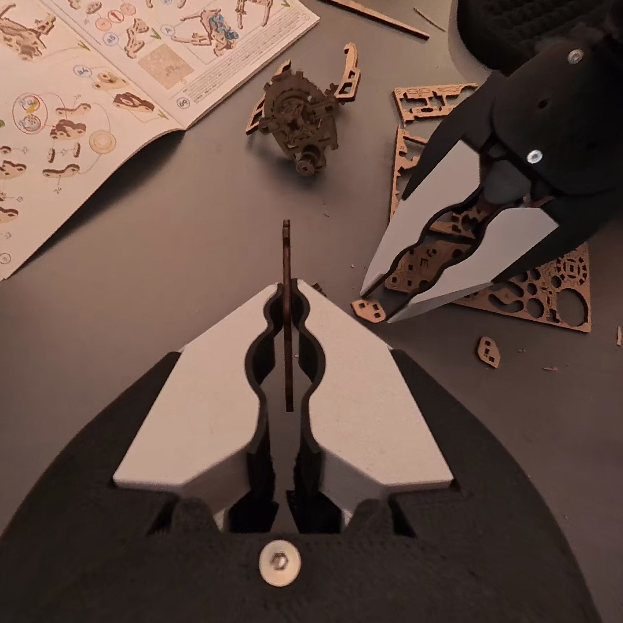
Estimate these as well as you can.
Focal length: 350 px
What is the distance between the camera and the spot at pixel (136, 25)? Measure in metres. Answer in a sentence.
Measured from the camera, the spot at pixel (136, 25) is 0.245 metres away.

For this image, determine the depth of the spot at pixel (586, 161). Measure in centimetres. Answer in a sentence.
The spot at pixel (586, 161) sits 17.6 centimetres from the camera.

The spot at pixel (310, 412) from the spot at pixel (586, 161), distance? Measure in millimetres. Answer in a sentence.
The estimated distance from the spot at pixel (586, 161) to the spot at pixel (310, 412) is 186 millimetres.

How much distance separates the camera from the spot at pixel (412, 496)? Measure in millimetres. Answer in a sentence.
Measured from the camera, the spot at pixel (412, 496) is 63 millimetres away.

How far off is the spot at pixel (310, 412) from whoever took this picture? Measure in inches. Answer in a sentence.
The spot at pixel (310, 412) lies at roughly 3.1 inches from the camera.

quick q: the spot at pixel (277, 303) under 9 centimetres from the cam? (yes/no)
No

